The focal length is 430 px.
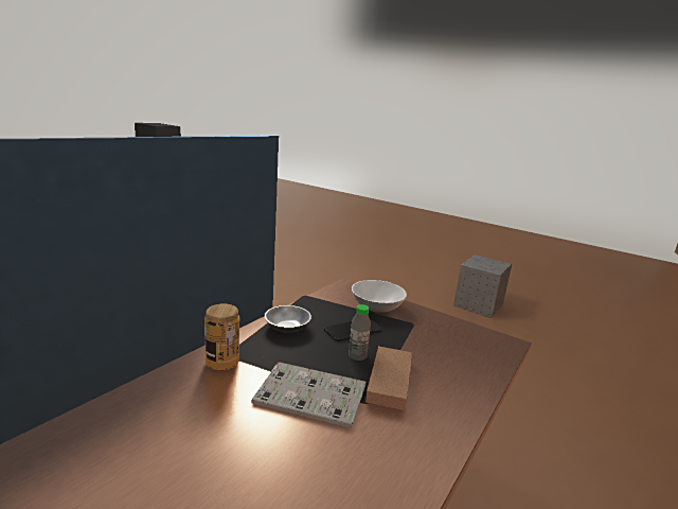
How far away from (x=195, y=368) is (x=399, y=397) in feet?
1.564

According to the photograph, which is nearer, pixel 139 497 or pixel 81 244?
pixel 139 497

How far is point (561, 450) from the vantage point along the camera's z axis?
173.7cm

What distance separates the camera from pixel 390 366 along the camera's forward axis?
1.035m

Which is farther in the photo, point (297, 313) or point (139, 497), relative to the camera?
point (297, 313)

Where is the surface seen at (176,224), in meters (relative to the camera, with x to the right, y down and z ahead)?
(-0.512, -0.095, 1.362)

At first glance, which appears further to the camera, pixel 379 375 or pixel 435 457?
pixel 379 375

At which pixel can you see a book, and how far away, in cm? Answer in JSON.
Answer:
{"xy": [310, 393], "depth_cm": 94.4}

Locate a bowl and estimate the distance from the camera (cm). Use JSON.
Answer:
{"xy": [378, 295], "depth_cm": 145.8}

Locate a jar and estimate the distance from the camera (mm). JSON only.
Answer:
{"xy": [221, 337], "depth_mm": 978}

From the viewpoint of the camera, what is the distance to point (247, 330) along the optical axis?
120.0 cm

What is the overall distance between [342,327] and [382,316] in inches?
6.42

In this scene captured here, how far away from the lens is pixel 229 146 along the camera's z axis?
1459 millimetres

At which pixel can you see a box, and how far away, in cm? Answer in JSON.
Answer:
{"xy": [390, 379], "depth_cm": 98.6}

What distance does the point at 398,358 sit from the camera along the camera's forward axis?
106.9 centimetres

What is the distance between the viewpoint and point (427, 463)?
2.621 ft

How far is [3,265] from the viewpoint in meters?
1.000

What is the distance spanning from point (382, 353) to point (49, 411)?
3.016ft

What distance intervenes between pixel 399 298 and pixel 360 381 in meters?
0.458

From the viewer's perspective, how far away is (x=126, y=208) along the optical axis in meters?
1.212

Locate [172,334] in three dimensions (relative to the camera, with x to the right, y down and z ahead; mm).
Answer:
(-562, 269, 1459)
